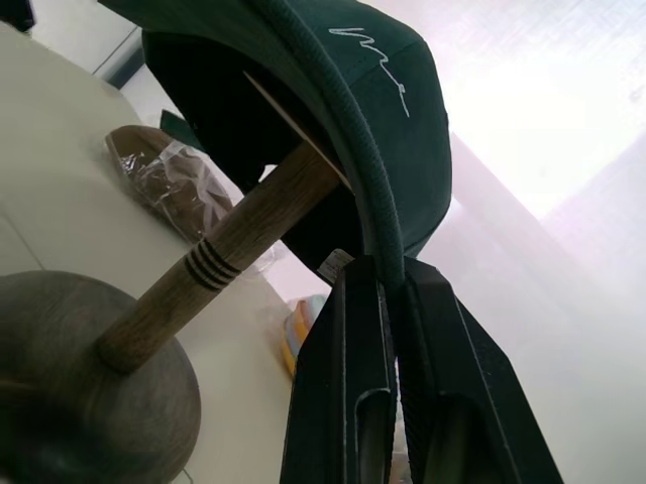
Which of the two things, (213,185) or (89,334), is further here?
(213,185)

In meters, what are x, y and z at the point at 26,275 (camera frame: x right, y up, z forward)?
(-0.147, -0.017, 0.200)

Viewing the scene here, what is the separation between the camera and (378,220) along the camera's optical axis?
0.265ft

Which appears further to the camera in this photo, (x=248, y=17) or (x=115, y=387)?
(x=115, y=387)

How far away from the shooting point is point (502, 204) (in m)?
0.554

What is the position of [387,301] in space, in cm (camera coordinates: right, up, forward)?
(1.4, -1.2, 8.2)

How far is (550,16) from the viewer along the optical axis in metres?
0.550

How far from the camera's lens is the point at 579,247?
528 mm

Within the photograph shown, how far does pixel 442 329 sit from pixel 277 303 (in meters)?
0.500

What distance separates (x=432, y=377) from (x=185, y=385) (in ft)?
0.668

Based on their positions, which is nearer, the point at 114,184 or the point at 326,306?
the point at 326,306

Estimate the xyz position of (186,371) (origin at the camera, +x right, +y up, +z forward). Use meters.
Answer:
(-0.081, -0.080, 0.244)

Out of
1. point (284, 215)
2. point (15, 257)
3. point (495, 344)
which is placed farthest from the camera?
point (15, 257)

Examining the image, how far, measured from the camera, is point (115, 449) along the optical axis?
0.172m

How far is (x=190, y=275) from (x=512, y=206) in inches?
19.70

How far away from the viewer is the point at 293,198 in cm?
16.4

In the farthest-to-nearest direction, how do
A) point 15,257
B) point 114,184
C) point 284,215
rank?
point 114,184, point 15,257, point 284,215

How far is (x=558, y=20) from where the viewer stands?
0.546 meters

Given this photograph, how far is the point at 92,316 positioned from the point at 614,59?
663mm

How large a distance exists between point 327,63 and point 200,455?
236 mm

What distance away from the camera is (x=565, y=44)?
54.3 centimetres

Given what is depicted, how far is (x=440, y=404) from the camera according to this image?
5.9cm

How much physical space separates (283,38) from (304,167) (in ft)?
0.280
